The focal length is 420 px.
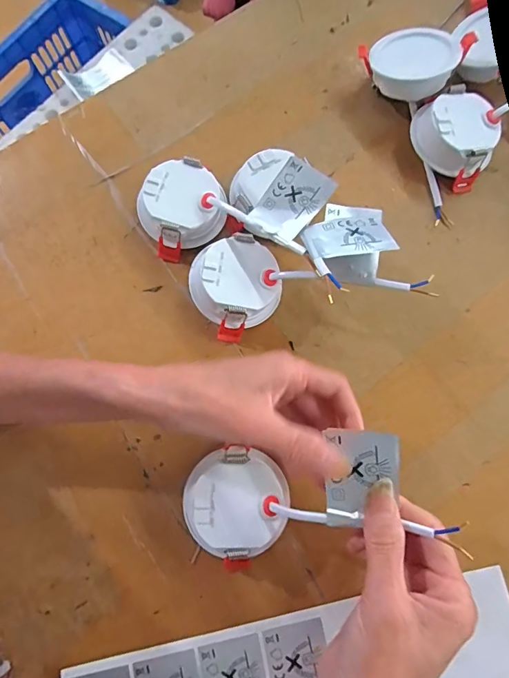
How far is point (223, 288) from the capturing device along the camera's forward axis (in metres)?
0.311

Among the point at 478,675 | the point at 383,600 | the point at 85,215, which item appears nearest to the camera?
the point at 383,600

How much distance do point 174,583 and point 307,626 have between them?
0.308 feet

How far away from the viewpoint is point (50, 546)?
11.74 inches

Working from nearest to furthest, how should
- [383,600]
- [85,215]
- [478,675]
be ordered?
[383,600] → [478,675] → [85,215]

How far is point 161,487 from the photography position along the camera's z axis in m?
0.308

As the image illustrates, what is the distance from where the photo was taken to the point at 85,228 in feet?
1.179

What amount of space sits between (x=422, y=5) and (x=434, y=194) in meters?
0.206

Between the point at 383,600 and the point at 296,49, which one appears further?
the point at 296,49

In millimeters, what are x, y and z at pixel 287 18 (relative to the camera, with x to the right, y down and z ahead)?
(30, -298, 394)

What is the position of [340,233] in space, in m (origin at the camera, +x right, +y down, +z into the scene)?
(0.058, -0.071, 0.286)

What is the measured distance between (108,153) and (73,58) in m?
0.920

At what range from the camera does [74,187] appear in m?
0.368

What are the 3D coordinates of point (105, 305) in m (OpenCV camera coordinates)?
(-0.120, -0.027, 0.344)

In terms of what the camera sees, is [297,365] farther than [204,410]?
Yes

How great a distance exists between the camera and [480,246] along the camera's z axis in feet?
1.143

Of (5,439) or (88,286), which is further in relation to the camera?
(88,286)

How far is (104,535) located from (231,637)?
0.109 meters

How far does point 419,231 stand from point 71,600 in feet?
1.245

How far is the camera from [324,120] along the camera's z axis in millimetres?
378

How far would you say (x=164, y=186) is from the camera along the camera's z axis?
332mm

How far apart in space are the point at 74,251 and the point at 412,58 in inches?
12.79

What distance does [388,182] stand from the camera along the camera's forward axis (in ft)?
1.196
